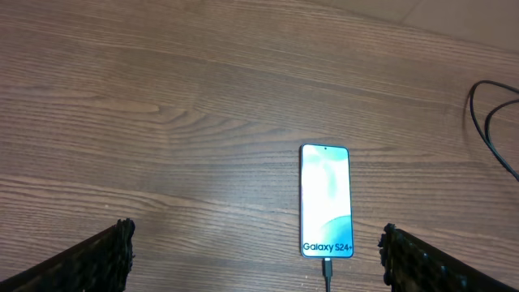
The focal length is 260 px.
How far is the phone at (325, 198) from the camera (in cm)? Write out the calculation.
True size ≈ 15.5 cm
Edge pixels: (325, 145), (327, 256)
Apparent size = √((327 - 325)² + (256 - 145)²) = 111 px
Depth = focal length · true size / apparent size = 260 · 15.5 / 111 = 36.3 cm
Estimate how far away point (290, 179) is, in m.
0.381
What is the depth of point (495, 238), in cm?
41.4
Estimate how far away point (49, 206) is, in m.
0.317
